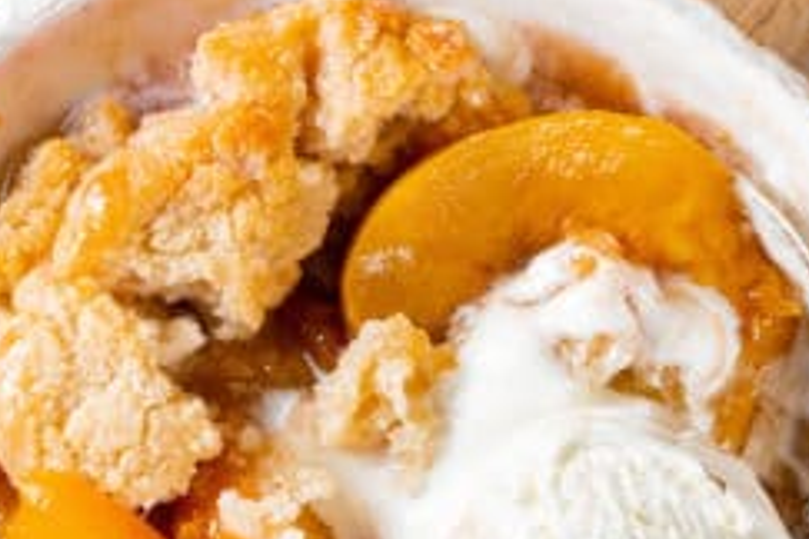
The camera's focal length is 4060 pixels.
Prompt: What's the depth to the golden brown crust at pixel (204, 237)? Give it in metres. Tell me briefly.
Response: Looks like 0.565 metres.

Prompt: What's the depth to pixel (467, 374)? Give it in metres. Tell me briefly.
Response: Looks like 0.571 metres.

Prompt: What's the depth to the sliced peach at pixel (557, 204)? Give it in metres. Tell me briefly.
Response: Looks like 0.577 metres.

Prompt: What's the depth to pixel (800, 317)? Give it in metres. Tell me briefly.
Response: Looks like 0.589 metres.

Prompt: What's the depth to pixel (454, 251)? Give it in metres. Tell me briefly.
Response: Looks like 0.576 metres.

